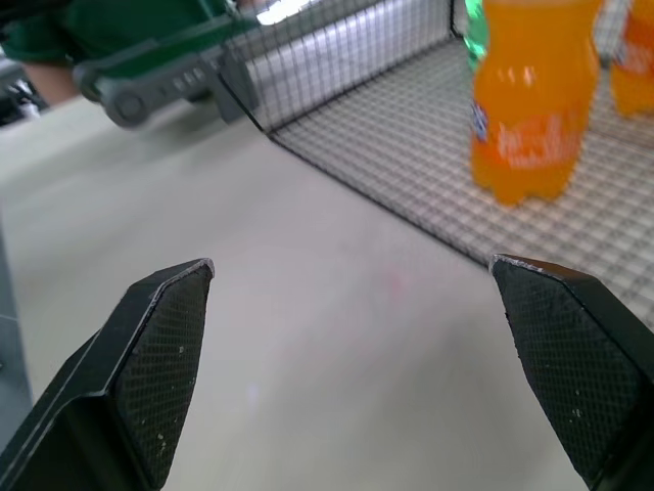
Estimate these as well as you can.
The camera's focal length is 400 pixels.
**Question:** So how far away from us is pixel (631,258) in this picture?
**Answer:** approximately 201mm

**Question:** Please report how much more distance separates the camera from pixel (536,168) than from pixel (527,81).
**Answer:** approximately 34mm

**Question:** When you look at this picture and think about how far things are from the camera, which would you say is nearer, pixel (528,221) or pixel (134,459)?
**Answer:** pixel (134,459)

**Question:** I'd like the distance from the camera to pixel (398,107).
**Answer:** approximately 372mm

